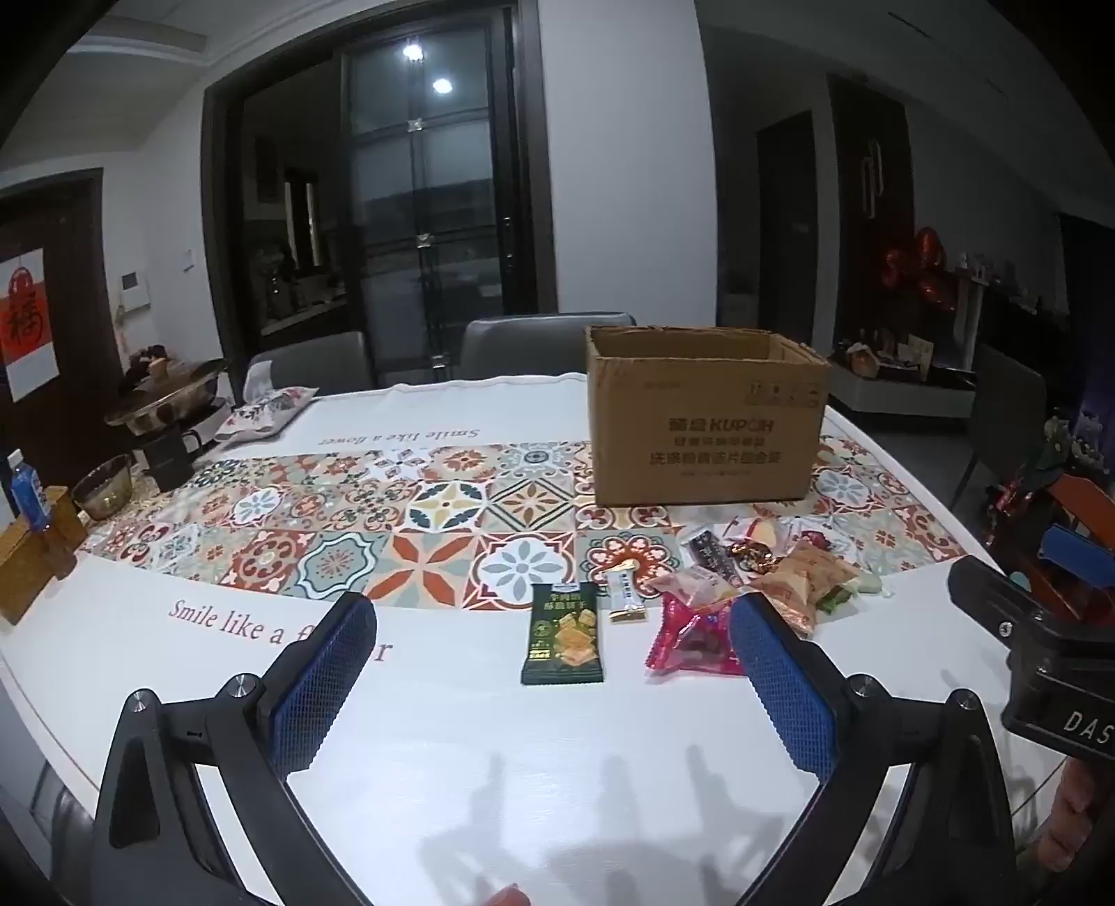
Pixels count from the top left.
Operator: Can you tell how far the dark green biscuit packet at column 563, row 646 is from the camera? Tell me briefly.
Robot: It's 27.0 cm away.
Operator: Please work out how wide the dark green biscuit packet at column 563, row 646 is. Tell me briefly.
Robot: About 4.7 cm, judging by the image.
